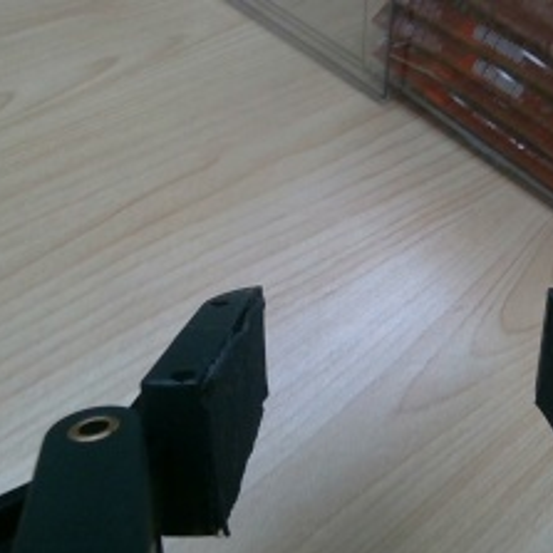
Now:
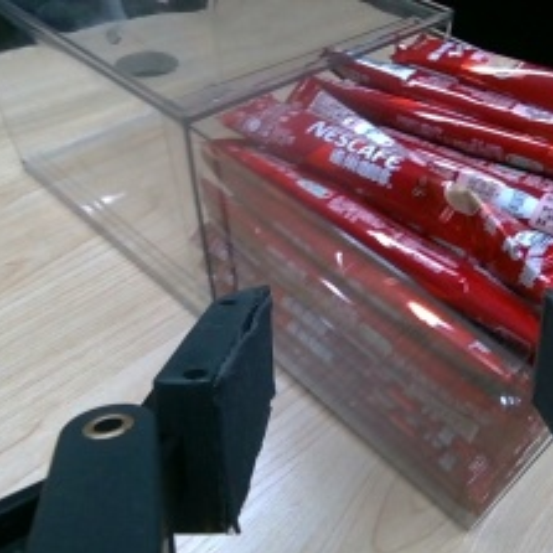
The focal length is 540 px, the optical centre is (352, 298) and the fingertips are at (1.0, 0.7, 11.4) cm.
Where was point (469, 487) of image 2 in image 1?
out of view
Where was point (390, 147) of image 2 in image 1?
out of view
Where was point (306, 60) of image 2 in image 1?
out of view
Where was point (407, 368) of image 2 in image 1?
out of view
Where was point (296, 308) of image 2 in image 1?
[489, 38]
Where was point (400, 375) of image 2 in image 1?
out of view
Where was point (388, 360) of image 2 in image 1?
out of view
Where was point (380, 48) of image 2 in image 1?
out of view
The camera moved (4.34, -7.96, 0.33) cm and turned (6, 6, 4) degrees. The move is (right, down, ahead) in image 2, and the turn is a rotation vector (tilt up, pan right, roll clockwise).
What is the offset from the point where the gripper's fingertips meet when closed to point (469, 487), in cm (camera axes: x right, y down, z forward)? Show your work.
Same point in image 1: out of view, so can't triangulate
Depth ~ 18.2 cm
Right of the camera = (x - centre x) * depth / focal length = (469 - 352) * 18.2 / 540 = 3.9 cm
Down from the camera = (y - centre y) * depth / focal length = (487 - 298) * 18.2 / 540 = 6.4 cm
Offset = (right, down, depth) - fingertips = (3.9, 6.4, 18.2) - (1.0, 0.7, 11.4) = (2.9, 5.7, 6.8) cm
Between the fingers? no
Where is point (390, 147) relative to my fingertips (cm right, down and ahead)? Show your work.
Same point in image 1: out of view, so can't triangulate
Depth ~ 19.3 cm
Right of the camera = (x - centre x) * depth / focal length = (390 - 352) * 19.3 / 540 = 1.4 cm
Down from the camera = (y - centre y) * depth / focal length = (147 - 298) * 19.3 / 540 = -5.4 cm
Offset = (right, down, depth) - fingertips = (1.4, -5.4, 19.3) - (1.0, 0.7, 11.4) = (0.4, -6.1, 7.9) cm
Between the fingers? no
